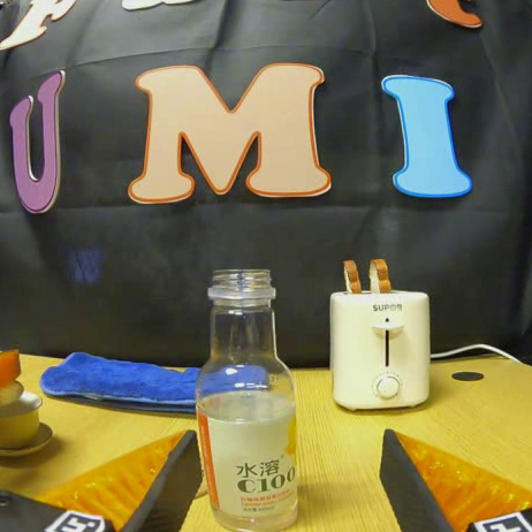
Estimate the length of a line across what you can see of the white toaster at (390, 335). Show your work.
Actual size ≈ 12.6 cm
Edge pixels: (329, 335), (431, 335)
Apparent size = 431 − 329 = 102 px
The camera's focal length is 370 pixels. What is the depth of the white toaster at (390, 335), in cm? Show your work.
Depth = focal length × actual size / apparent size = 370 × 12.6 / 102 = 45.7 cm
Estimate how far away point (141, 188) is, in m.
0.614
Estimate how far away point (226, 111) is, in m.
0.615
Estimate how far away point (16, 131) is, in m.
0.591
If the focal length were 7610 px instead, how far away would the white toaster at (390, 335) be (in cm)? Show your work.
Depth = focal length × actual size / apparent size = 7610 × 12.6 / 102 = 940.1 cm
